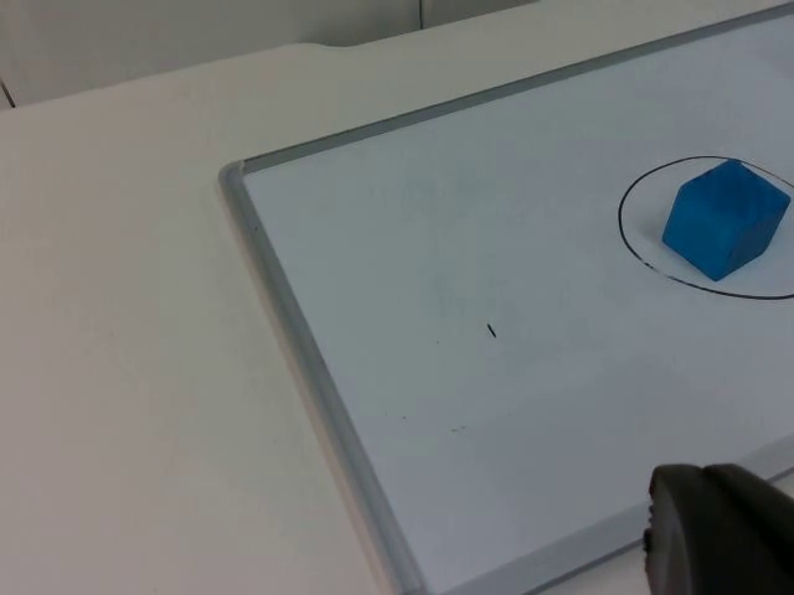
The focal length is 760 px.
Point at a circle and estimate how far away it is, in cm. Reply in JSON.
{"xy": [764, 279], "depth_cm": 50.3}
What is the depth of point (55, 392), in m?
0.47
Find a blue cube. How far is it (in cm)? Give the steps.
Pixel: (726, 213)
Edge pixels: (680, 190), (765, 248)
Apparent size = √((765 − 680)² + (248 − 190)²) = 103 px
Physical size ≈ 7.0 cm
Distance from the camera = focal length × physical size ÷ apparent size = 760 × 7.0 ÷ 103 = 51.7 cm
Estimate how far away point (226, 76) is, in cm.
69.7
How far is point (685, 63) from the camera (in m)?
0.68
